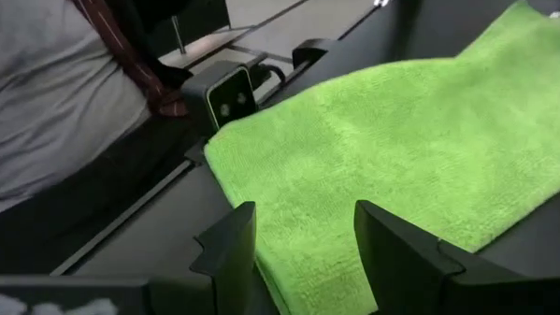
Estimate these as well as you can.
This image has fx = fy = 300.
Straight-line distance, point x=383, y=43 to point x=392, y=186? No need to be exact. Answer in a sentence. -> Taking depth into account, point x=383, y=43 and point x=392, y=186 are 0.20 m apart.
Straight-line distance, point x=67, y=51 to point x=270, y=92? No need to be exact. Answer in a sentence. -> Taking depth into account, point x=67, y=51 and point x=270, y=92 are 0.43 m apart.
Straight-line distance, point x=30, y=198 to point x=262, y=128? No need to be exact. Answer in a sentence. -> Taking depth into account, point x=30, y=198 and point x=262, y=128 are 0.48 m apart.
